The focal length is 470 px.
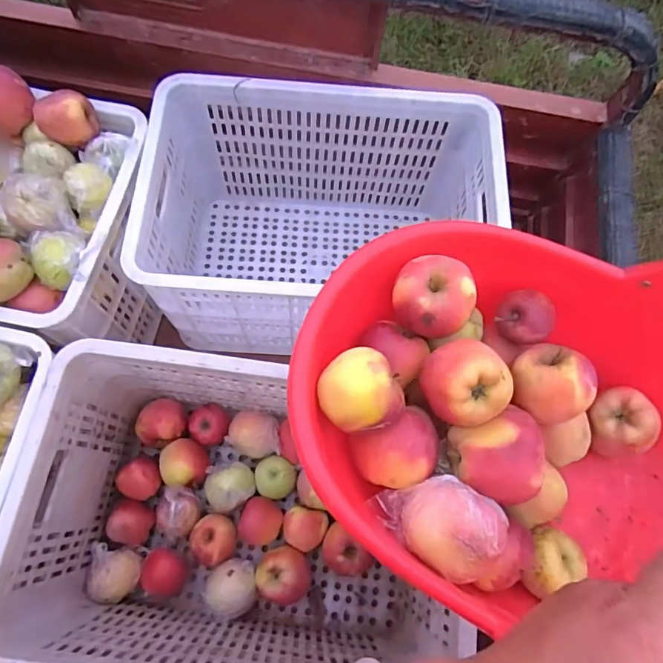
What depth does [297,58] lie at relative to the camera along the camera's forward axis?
74.1 centimetres

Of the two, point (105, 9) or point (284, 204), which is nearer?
point (105, 9)

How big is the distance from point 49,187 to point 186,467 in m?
0.441

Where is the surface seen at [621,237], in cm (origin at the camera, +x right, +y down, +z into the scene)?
(39.9, -13.0, 66.0)

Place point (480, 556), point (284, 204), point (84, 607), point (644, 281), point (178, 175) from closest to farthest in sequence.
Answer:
point (480, 556) < point (644, 281) < point (84, 607) < point (178, 175) < point (284, 204)

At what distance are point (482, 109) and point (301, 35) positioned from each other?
11.71 inches

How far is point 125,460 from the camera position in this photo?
2.554ft

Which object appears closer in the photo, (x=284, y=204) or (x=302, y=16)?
(x=302, y=16)

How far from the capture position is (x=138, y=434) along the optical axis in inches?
30.13

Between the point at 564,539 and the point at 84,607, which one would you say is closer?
the point at 564,539

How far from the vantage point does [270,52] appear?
74.2 cm

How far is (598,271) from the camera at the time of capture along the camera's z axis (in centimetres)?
44.1

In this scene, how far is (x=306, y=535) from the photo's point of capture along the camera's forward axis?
72.9 centimetres

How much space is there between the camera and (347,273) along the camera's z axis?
41.5cm

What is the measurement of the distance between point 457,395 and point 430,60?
173.5 centimetres

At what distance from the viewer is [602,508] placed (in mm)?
532

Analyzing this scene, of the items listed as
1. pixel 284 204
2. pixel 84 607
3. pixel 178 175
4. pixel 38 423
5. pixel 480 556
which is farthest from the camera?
pixel 284 204

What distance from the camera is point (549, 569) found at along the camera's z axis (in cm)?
46.0

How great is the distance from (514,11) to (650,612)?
668mm

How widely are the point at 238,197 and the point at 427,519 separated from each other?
0.776 m

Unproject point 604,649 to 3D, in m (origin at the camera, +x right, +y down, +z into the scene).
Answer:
(0.121, 0.141, 0.211)

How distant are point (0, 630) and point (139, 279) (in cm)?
41.2

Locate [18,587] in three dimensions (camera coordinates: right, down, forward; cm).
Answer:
(-36.1, 29.5, 54.1)
